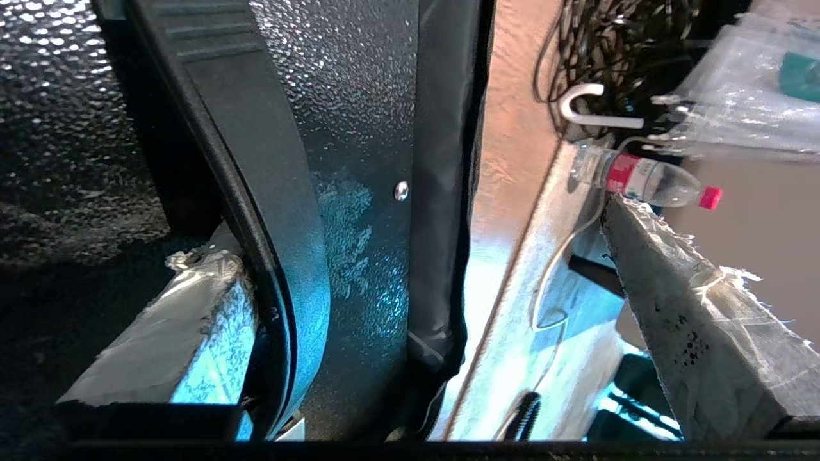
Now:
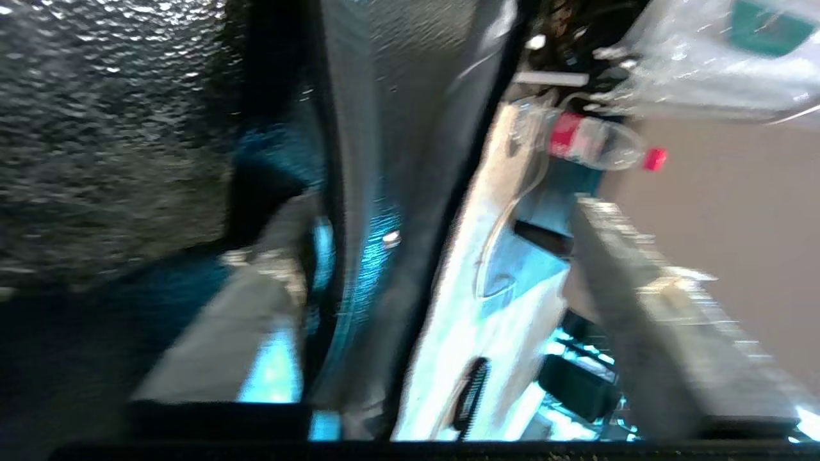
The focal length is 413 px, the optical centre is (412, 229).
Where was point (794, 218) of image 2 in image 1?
out of view
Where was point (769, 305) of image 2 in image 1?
out of view
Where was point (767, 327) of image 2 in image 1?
out of view
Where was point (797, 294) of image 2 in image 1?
out of view
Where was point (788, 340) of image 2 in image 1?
out of view
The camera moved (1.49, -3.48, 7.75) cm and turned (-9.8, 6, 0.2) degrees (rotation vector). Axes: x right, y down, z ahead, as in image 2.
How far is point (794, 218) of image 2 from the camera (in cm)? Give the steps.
Match in image 1: out of view, so can't triangulate
Estimated depth ≈ 55.5 cm
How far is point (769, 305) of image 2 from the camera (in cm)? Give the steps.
Match in image 1: out of view, so can't triangulate
Estimated depth ≈ 56.7 cm
